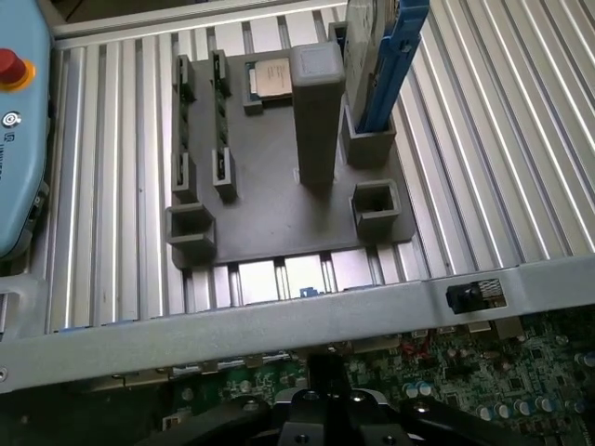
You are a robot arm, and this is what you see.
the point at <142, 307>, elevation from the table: 0 millimetres.
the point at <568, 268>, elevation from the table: 173 millimetres.
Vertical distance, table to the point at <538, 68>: 0 millimetres.
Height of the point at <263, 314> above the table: 173 millimetres.
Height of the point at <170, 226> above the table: 41 millimetres.
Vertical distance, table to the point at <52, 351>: 172 millimetres.
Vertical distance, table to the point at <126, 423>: 71 millimetres.
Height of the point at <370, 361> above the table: 21 millimetres.
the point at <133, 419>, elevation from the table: 64 millimetres.
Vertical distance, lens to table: 302 millimetres.
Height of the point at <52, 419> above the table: 136 millimetres.
